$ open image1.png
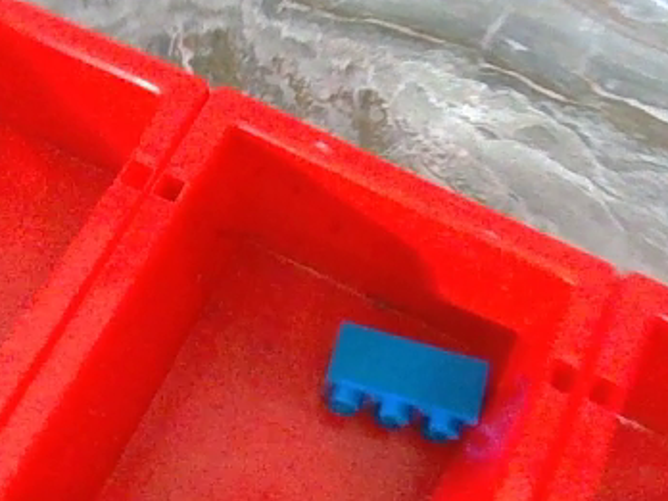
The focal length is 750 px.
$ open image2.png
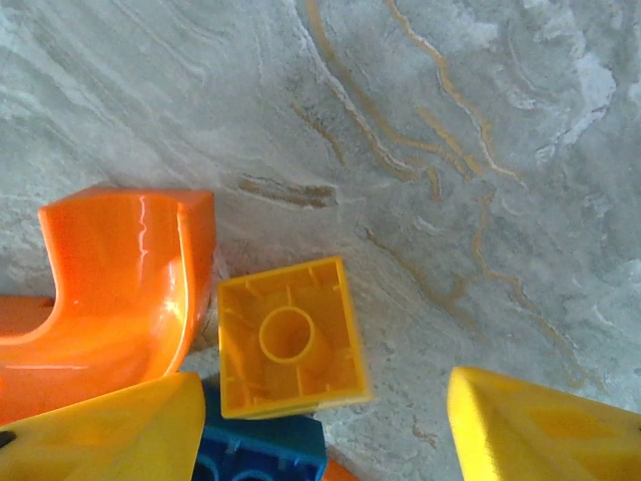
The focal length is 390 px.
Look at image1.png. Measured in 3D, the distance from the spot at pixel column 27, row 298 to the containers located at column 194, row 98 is 10 cm.
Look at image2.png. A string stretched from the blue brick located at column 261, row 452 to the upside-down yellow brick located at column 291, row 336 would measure 4 cm.
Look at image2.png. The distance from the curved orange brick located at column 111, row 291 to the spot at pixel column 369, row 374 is 8 cm.
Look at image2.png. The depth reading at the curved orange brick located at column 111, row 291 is 10 cm.
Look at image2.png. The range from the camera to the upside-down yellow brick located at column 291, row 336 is 10 cm.
